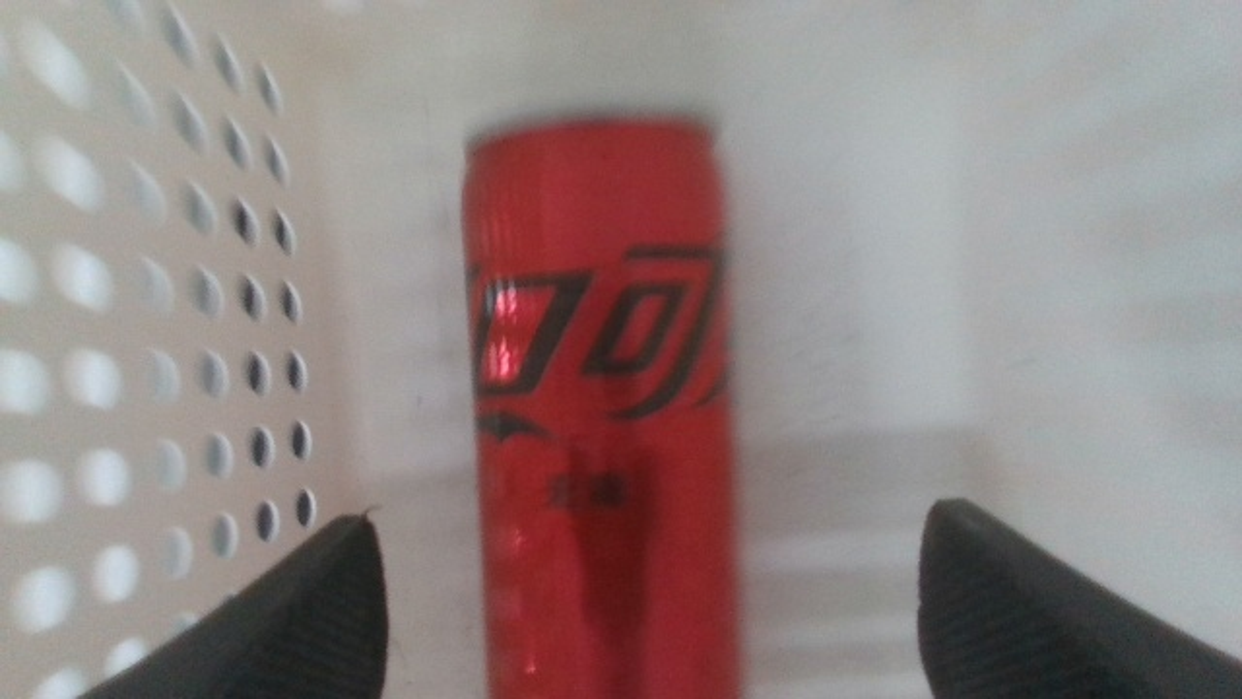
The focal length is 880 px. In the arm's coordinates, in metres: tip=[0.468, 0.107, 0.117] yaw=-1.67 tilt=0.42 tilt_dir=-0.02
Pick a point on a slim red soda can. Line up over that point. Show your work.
Slim red soda can: at (592, 391)
Going straight down, the gripper lands at: (659, 508)
Offset right in the image ≈ -0.012 m
Offset up in the image ≈ 0.024 m
Image right, in the arm's axes = (cos(yaw), sin(yaw)) = (cos(-1.67), sin(-1.67)) = (-0.099, -0.995)
Image up, in the arm's axes = (-sin(yaw), cos(yaw)) = (0.995, -0.099)
Move = offset right * image right + offset up * image up = -0.012 * (-0.099, -0.995) + 0.024 * (0.995, -0.099) = (0.025, 0.010) m
Goal = tip + move = (0.468, 0.107) + (0.025, 0.010) = (0.493, 0.117) m
Length of the move = sqrt(0.025^2 + 0.010^2) = 0.027 m
Lined up before the move (within 0.02 m)? 0.027 >= 0.02, so no
